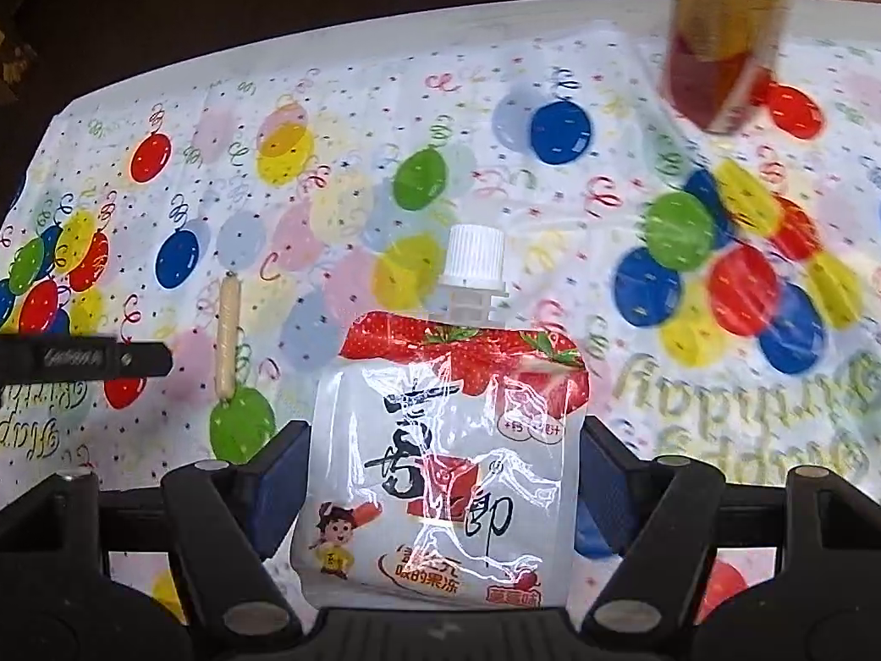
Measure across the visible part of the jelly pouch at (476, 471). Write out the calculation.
Actual span ≈ 5.6 cm
Edges: (313, 454), (574, 482)
Span in pixels = √((574 - 313)² + (482 - 454)²) = 262 px
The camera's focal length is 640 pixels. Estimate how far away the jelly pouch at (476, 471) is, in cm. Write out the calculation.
Depth = focal length × actual span / span in pixels = 640 × 5.6 / 262 = 13.7 cm
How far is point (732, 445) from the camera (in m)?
0.295
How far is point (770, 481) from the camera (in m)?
0.281
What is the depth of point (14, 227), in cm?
48.1
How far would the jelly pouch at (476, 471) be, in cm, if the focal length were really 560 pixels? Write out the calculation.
Depth = focal length × actual span / span in pixels = 560 × 5.6 / 262 = 12.0 cm
